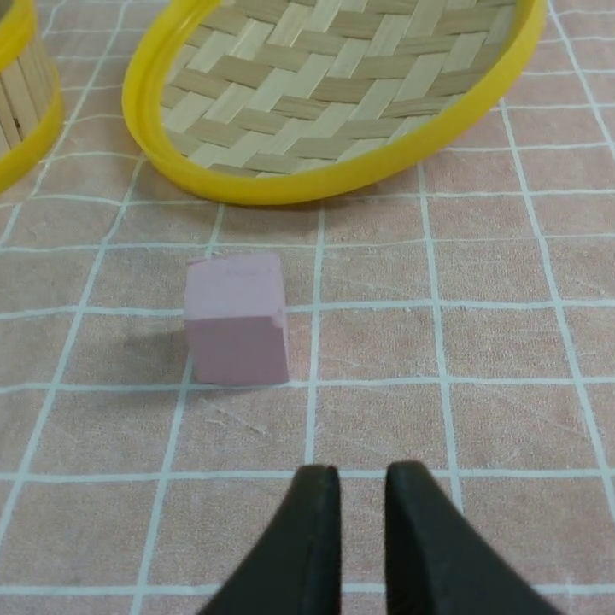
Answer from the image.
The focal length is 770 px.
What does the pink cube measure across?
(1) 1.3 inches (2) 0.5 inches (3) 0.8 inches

1

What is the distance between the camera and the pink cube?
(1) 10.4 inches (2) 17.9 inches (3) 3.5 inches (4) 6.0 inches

1

